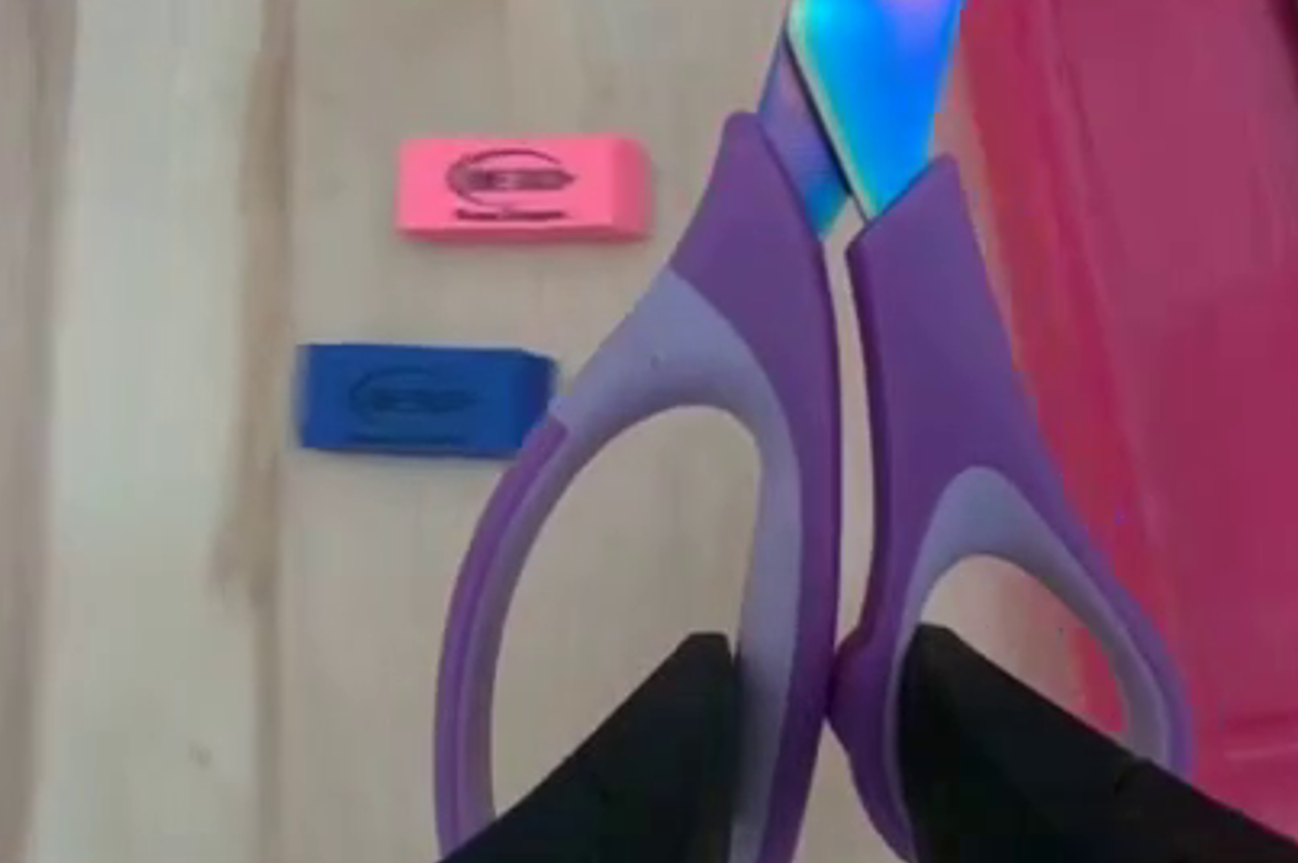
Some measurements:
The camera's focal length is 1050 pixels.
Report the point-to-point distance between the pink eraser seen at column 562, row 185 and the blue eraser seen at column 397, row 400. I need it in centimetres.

5.4

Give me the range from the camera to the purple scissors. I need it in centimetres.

10.0

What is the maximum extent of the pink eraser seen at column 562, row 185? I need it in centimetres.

5.1

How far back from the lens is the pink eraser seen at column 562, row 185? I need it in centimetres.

20.9

